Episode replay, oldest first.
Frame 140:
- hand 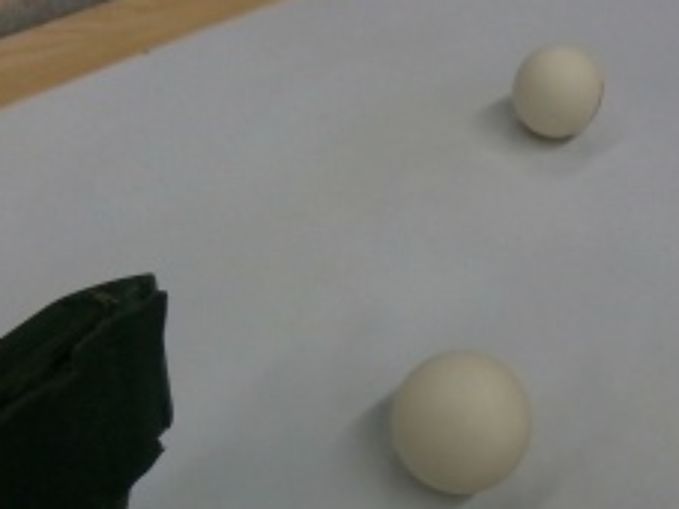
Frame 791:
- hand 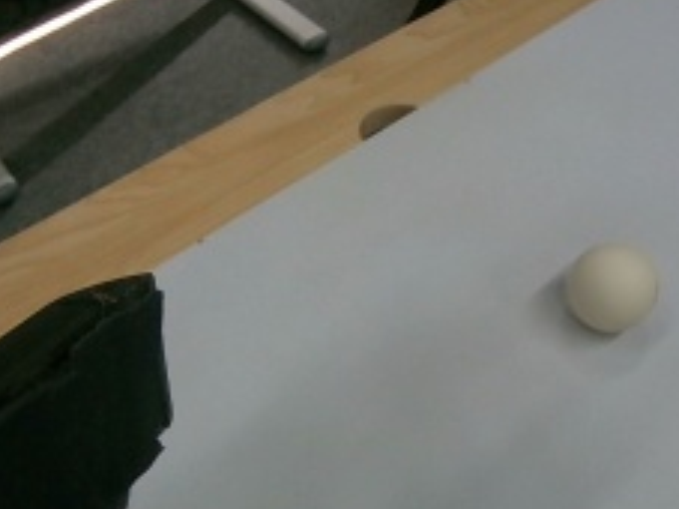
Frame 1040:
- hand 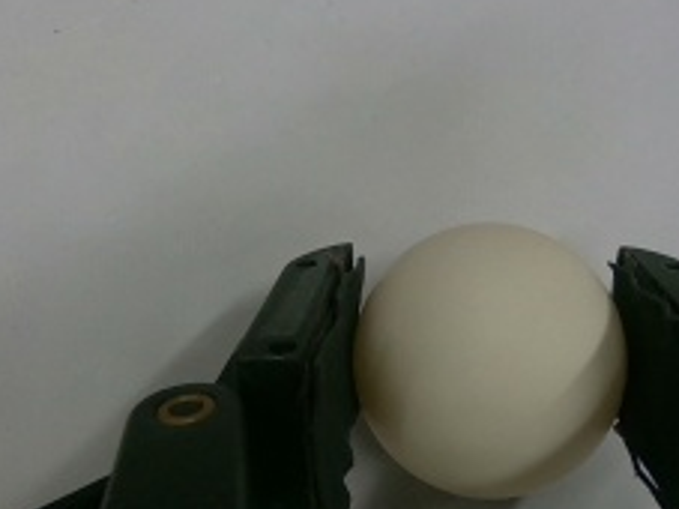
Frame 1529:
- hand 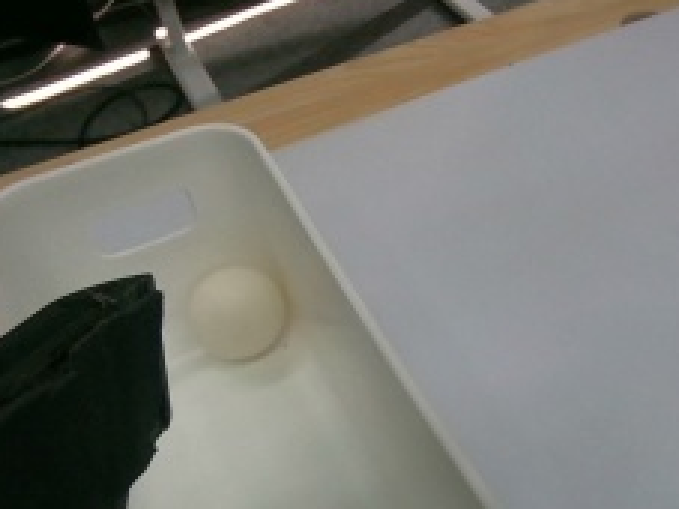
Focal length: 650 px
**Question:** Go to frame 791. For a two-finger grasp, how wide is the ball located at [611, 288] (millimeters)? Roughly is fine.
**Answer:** That'd be about 43 millimetres.

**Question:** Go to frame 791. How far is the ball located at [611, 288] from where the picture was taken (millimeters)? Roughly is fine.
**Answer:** The ball located at [611, 288] sits about 279 millimetres away.

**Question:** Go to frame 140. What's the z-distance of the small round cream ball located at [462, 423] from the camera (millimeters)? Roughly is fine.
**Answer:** I'd say 170 millimetres.

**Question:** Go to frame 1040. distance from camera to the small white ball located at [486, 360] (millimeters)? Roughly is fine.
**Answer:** Its depth is about 71 millimetres.

